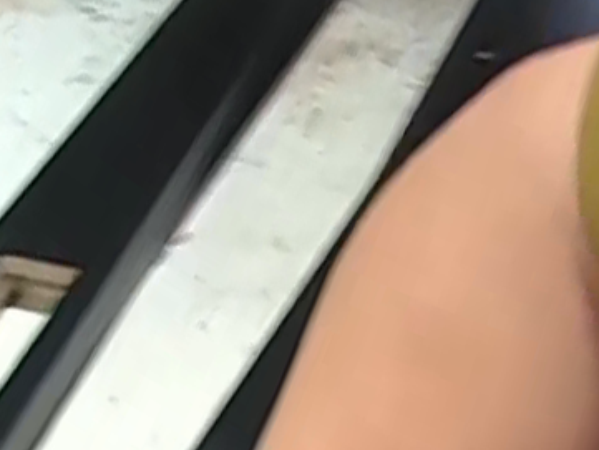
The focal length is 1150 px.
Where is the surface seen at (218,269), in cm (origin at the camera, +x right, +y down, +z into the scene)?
(-5.0, 2.8, 70.7)

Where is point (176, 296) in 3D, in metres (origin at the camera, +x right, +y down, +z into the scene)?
(-0.074, 0.043, 0.687)

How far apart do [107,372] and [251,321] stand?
0.303 feet

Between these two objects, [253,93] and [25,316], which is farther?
[253,93]

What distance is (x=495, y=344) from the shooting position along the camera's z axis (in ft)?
0.854

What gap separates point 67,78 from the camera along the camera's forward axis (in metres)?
0.888

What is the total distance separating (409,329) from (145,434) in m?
0.355

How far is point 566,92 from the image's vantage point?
0.931 feet

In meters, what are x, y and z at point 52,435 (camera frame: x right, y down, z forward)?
(-0.127, 0.108, 0.590)

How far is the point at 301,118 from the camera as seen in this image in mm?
864

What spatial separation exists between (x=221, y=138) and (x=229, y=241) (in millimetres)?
130

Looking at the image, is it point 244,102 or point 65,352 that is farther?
point 244,102

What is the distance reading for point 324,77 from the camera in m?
0.926

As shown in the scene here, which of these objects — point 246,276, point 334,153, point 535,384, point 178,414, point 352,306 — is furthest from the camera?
point 334,153

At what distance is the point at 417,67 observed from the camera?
2.952 ft

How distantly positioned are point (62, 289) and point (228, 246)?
0.359ft

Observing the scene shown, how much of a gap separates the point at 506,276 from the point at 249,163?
1.815 feet

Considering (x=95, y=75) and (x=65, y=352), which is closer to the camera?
(x=65, y=352)

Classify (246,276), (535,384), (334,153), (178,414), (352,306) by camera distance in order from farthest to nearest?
(334,153) > (246,276) > (178,414) > (352,306) > (535,384)

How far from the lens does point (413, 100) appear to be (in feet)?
2.848

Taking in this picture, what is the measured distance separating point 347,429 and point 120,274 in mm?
480

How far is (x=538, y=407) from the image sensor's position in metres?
0.258

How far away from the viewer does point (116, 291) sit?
71.0 centimetres
